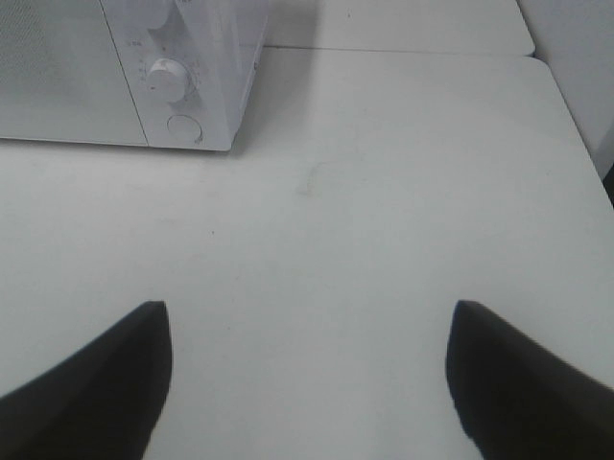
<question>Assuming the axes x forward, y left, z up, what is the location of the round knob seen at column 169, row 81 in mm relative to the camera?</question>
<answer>(444, 127, 120)</answer>
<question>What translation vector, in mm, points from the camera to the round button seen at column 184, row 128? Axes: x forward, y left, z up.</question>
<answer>(507, 129, 88)</answer>
